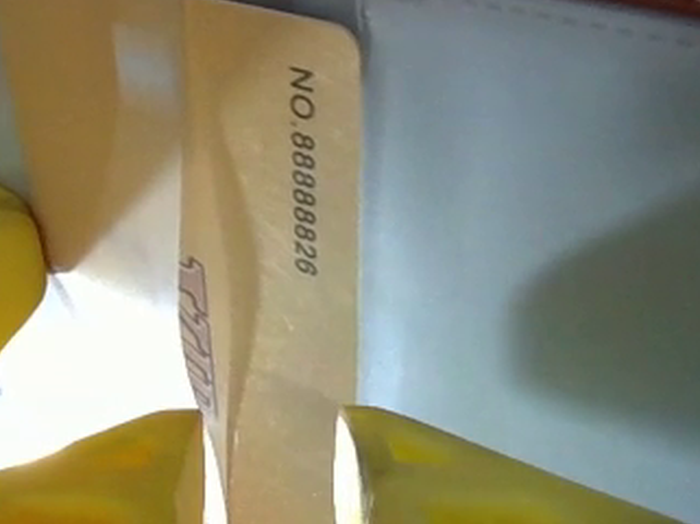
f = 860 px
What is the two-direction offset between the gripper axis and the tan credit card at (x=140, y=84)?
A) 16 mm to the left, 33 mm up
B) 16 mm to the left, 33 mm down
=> A)
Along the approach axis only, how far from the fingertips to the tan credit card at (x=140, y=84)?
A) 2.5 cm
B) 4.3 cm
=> A)
